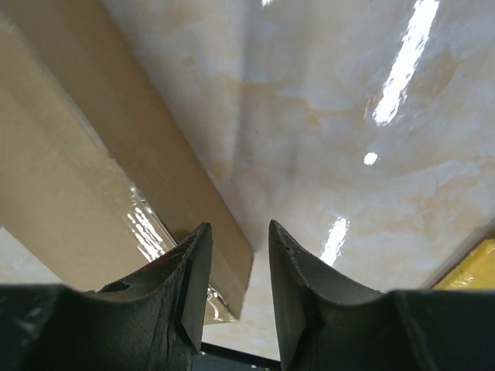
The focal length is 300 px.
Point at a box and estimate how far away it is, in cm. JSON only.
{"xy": [87, 125], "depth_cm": 11.0}
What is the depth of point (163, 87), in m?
0.150
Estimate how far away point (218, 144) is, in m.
0.164
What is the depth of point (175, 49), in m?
0.138
